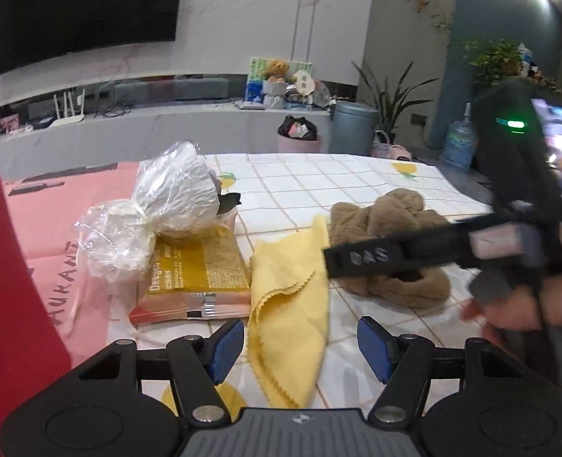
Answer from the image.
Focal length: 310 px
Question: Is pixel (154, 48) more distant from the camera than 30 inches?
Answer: yep

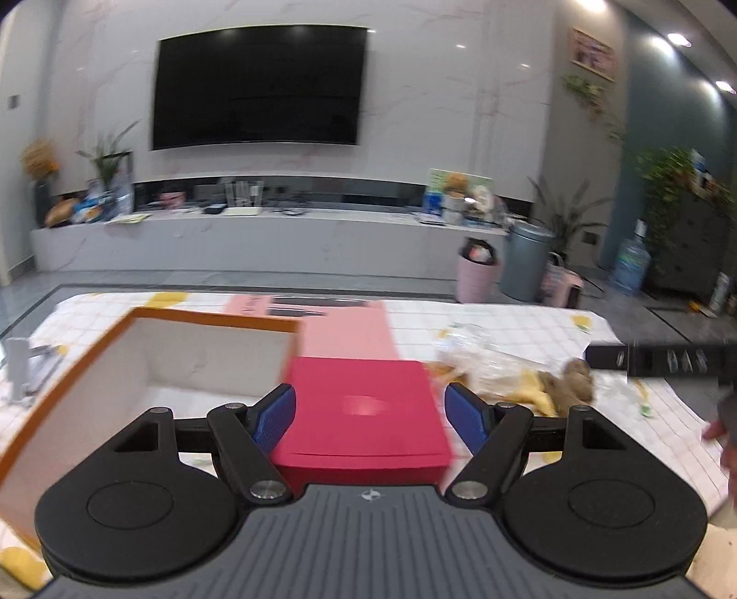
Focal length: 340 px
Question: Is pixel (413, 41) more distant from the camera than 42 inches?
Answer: yep

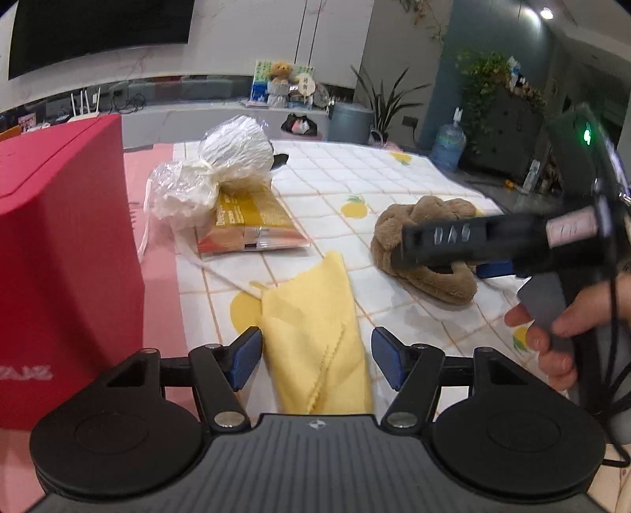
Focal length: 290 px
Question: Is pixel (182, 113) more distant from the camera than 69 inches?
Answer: nope

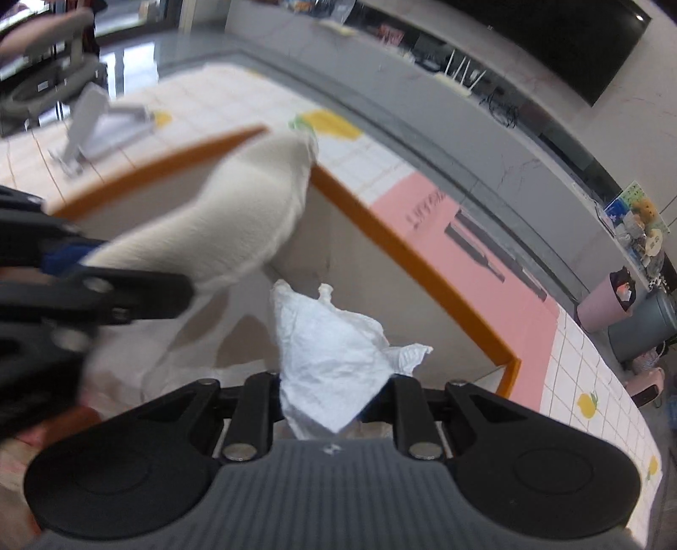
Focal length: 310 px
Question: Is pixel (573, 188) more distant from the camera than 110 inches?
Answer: nope

